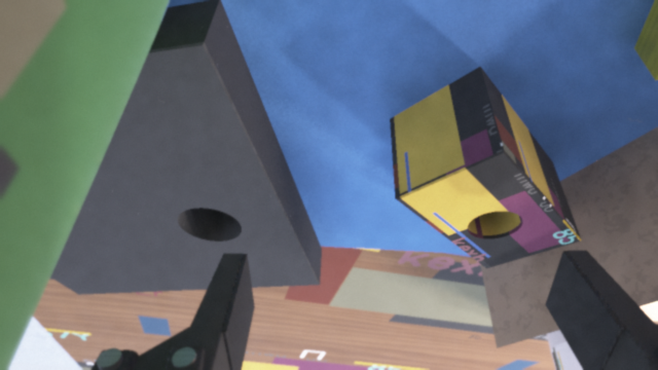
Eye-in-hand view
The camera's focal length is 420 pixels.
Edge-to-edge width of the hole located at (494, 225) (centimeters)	1.7
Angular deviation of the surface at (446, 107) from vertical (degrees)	0
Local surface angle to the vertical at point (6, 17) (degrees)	1
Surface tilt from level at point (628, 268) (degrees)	90
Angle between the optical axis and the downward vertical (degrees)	53
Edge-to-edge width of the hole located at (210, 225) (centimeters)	2.6
